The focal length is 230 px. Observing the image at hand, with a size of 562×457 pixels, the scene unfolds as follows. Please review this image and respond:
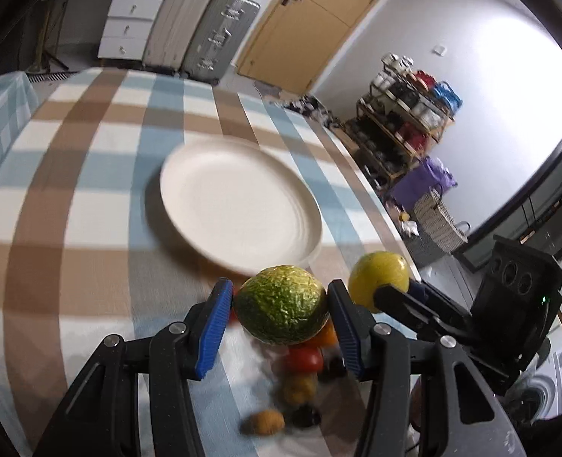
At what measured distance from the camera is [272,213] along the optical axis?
0.318 m

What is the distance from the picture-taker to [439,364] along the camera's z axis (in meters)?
0.054

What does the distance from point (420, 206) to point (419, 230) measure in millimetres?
138

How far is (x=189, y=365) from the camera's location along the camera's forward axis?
6.1 cm

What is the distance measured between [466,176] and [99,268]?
210.3 cm

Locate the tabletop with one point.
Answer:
(79, 213)

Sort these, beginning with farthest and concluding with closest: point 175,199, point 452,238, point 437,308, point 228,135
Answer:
1. point 452,238
2. point 228,135
3. point 175,199
4. point 437,308

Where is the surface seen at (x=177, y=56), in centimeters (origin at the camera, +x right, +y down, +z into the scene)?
(-77.7, -129.1, 125.7)

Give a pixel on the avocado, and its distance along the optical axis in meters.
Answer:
(282, 304), 0.107 meters

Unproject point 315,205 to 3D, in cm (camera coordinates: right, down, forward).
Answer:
(5.1, -3.3, 33.5)

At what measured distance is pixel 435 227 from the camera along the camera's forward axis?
108.4 cm

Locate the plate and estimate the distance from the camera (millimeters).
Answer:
[241,206], 296 millimeters

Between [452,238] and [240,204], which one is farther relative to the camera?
[452,238]

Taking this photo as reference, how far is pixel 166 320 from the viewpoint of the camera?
0.175m

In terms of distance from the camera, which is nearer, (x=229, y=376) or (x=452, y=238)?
(x=229, y=376)

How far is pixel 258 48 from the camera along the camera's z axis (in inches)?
73.01

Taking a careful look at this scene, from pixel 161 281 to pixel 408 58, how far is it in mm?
2167

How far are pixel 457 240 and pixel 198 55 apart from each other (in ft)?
7.165

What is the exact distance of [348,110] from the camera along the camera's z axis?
2.218 meters

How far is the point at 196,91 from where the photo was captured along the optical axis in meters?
0.430
